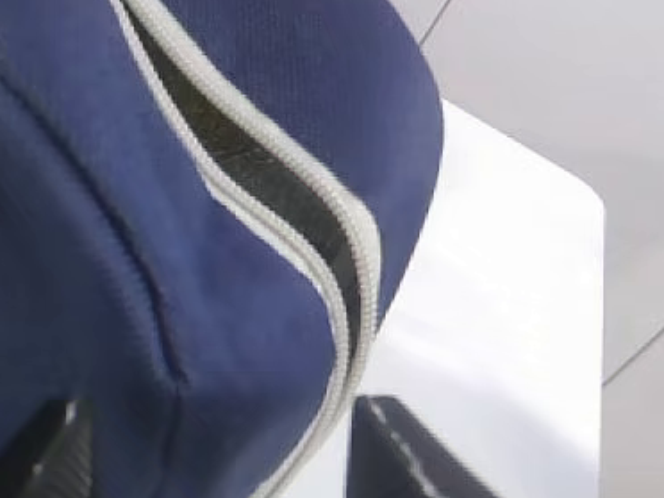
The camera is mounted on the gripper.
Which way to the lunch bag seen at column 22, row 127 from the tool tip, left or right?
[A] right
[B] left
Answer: [B] left
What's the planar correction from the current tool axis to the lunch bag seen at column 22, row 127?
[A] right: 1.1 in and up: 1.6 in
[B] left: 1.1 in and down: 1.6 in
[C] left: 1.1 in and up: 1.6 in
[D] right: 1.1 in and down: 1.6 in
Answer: [C] left: 1.1 in and up: 1.6 in
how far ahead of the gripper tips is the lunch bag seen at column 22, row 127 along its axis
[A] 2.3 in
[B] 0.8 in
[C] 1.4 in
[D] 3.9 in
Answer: [B] 0.8 in
